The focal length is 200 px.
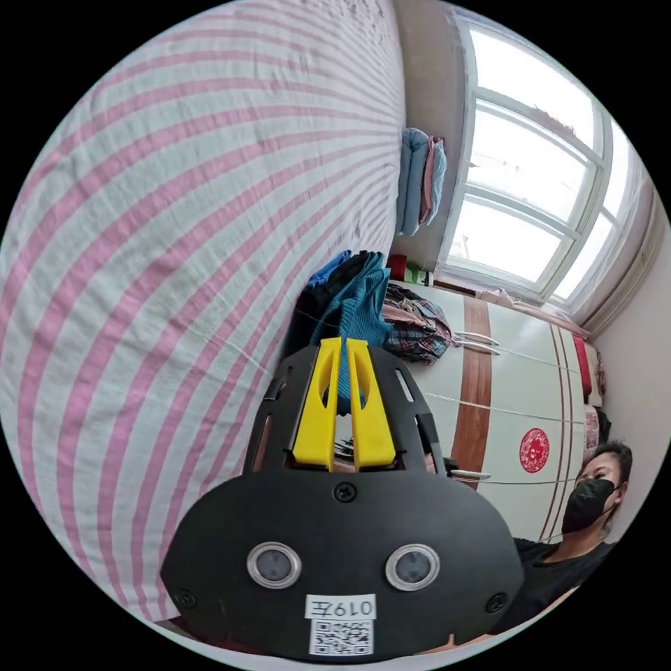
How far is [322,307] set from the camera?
219mm

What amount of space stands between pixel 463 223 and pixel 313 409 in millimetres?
1903

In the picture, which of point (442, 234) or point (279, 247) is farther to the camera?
point (442, 234)

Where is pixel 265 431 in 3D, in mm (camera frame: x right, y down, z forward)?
(-29, 36, 70)

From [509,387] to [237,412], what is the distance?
4.485 ft

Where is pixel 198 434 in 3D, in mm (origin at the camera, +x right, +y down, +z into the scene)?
(-104, 70, 113)

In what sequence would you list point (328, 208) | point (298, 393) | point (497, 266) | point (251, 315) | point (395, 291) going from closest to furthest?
1. point (298, 393)
2. point (251, 315)
3. point (328, 208)
4. point (395, 291)
5. point (497, 266)

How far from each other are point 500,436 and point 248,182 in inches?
52.52

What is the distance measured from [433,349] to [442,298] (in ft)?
1.77

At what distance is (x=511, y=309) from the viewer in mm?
1223

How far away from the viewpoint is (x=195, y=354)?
0.11 meters

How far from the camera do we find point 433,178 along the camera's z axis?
0.62m

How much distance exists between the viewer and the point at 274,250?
0.521 ft

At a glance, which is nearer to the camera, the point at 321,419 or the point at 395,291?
the point at 321,419

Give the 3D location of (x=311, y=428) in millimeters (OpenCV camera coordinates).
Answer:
(-11, 34, 70)

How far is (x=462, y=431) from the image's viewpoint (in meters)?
0.85

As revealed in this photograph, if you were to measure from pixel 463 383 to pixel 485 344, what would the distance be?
1.095 ft

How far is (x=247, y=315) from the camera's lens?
0.482ft

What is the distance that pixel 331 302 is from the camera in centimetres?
21.8

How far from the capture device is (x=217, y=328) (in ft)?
0.40

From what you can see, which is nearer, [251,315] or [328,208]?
[251,315]

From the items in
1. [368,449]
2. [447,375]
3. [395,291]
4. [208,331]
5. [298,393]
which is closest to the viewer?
[368,449]

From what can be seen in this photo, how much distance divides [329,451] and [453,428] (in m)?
1.08
